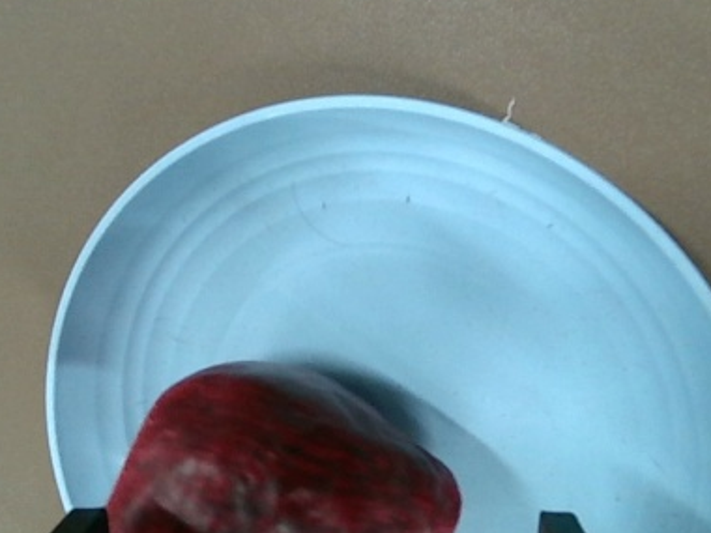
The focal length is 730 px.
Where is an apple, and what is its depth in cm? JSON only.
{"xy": [285, 511], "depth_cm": 14.5}
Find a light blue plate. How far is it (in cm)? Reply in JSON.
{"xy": [586, 328], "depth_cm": 18.2}
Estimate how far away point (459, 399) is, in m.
0.201
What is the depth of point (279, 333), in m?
0.213
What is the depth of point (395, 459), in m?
0.160
